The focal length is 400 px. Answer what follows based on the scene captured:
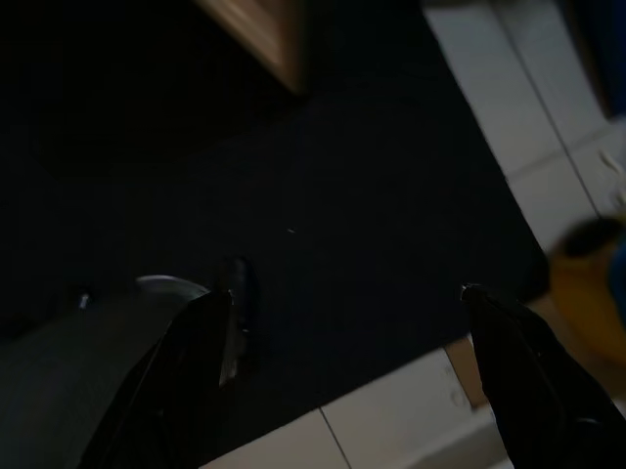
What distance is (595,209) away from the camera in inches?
28.22

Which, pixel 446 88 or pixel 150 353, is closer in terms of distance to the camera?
pixel 150 353

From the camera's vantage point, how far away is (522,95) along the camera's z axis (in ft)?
2.390

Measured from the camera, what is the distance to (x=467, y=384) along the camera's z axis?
26.83 inches

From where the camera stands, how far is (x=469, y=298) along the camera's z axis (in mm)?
104

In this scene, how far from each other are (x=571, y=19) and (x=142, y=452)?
977mm

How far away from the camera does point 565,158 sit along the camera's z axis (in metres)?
0.721

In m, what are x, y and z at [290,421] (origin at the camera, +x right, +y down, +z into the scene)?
(-0.037, 0.319, 0.658)

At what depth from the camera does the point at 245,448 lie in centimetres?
65.1

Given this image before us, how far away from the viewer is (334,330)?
669 mm

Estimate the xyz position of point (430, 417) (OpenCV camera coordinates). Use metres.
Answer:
(0.201, 0.321, 0.674)

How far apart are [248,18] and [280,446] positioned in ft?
2.239

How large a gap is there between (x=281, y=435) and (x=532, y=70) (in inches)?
31.22

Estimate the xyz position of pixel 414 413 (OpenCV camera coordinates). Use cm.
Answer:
(17.2, 31.4, 67.3)

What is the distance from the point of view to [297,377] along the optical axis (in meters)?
0.662

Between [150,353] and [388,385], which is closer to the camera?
[150,353]

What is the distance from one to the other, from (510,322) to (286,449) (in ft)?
2.212

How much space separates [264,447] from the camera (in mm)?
654

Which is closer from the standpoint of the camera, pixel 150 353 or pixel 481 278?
pixel 150 353

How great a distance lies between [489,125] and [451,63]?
0.439 feet

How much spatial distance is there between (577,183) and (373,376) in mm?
508
